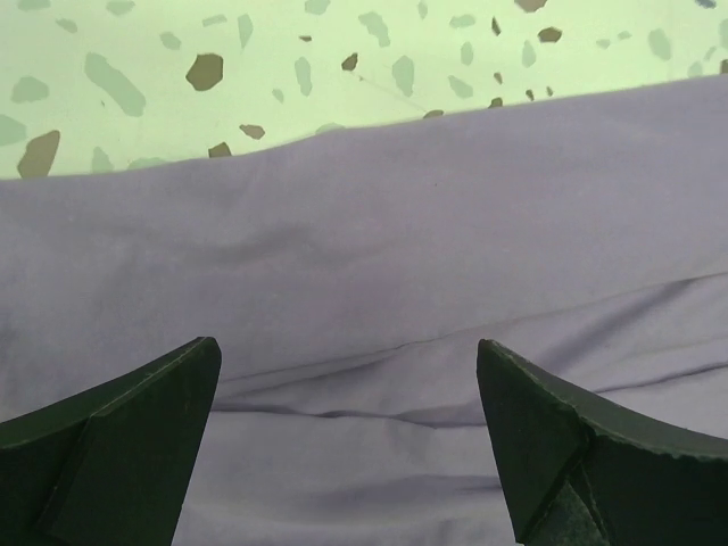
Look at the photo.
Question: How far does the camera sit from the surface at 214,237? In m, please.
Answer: 0.200

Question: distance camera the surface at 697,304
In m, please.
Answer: 0.252

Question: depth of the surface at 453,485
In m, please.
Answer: 0.222

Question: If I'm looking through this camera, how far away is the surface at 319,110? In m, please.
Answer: 0.210

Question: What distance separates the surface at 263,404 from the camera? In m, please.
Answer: 0.203

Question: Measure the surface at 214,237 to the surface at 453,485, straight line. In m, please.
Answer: 0.168

